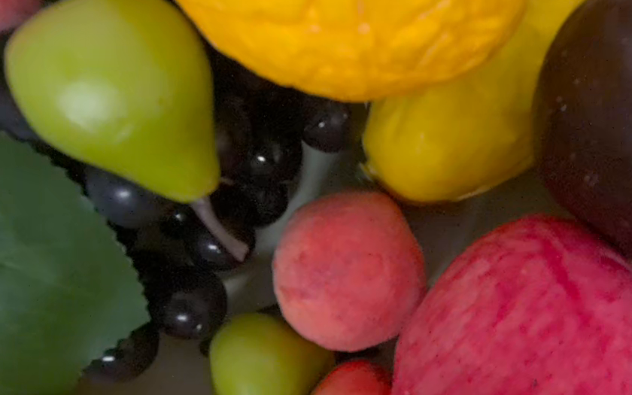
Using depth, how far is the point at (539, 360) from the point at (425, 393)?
2.5 cm
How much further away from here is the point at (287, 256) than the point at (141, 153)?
2.9 cm
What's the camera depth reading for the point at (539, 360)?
8.5 cm
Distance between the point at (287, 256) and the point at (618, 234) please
7.7 cm
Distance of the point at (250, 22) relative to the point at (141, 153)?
3.1 cm
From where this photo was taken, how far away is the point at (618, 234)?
8.3 cm
